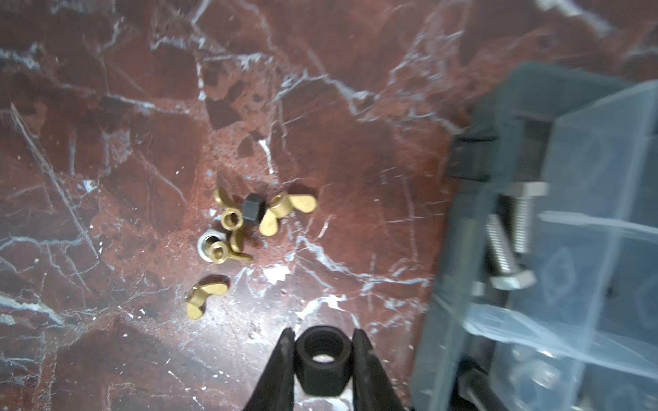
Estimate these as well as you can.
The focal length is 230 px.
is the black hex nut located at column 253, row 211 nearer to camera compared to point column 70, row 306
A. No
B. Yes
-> B
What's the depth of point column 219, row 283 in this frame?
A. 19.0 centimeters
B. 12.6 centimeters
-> A
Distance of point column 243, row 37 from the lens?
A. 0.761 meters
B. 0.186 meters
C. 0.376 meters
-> B
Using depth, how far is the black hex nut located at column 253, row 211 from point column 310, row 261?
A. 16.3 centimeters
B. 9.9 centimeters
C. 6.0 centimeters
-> C
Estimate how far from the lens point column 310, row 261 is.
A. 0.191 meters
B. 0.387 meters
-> A
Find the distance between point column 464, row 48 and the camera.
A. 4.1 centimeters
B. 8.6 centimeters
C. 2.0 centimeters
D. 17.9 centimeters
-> D
